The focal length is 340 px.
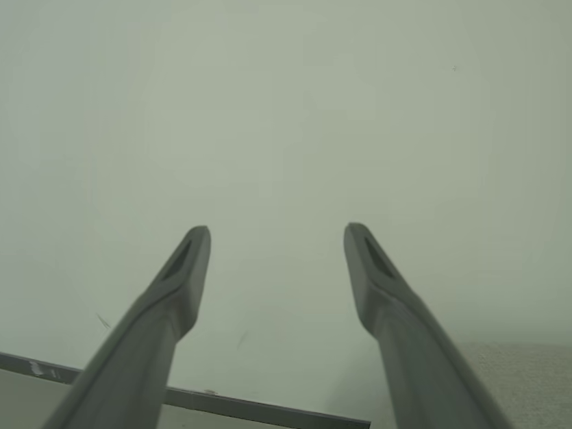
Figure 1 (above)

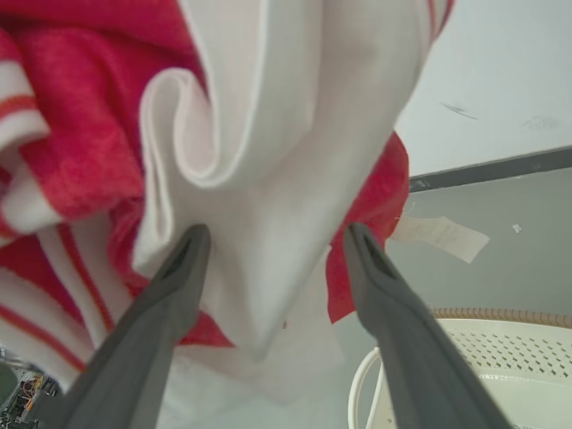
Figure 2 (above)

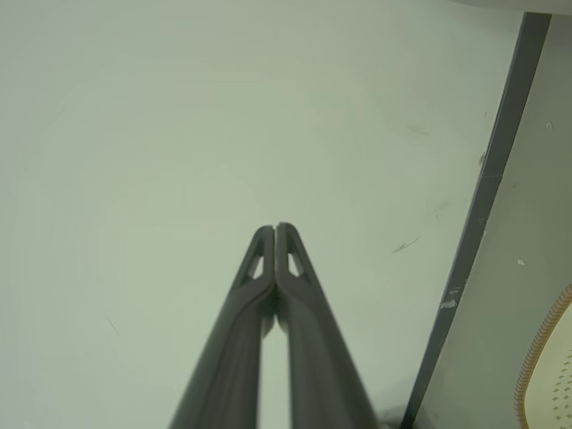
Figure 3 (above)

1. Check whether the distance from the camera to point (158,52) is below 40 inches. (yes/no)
Yes
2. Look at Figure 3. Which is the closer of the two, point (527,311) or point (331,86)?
Point (331,86)
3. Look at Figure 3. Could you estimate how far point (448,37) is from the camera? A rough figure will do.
20 inches
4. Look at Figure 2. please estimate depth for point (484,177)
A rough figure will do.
26 inches
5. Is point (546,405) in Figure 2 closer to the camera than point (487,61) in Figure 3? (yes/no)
Yes
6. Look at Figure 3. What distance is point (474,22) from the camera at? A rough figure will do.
20 inches
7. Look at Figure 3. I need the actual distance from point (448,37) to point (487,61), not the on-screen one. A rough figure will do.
3 inches
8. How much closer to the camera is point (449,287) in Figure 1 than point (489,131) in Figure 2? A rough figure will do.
5 inches
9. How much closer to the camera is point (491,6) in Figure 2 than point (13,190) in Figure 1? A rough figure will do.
3 inches
